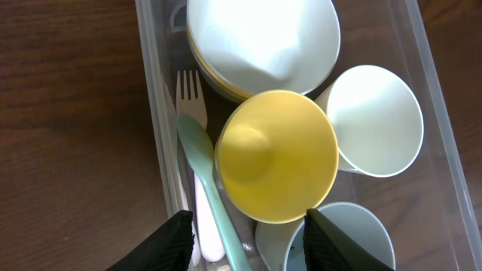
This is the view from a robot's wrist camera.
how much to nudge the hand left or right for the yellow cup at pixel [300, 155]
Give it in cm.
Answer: Right: 4 centimeters.
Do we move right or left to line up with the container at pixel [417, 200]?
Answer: Right.
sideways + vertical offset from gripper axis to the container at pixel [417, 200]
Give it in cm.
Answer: Right: 20 centimeters, then down: 11 centimeters.
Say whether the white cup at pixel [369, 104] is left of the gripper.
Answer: Nope.
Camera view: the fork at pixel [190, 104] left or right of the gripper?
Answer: Left.
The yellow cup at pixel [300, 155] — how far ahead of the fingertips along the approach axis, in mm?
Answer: 73 millimeters.
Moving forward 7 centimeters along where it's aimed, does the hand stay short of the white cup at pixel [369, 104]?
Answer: Yep.
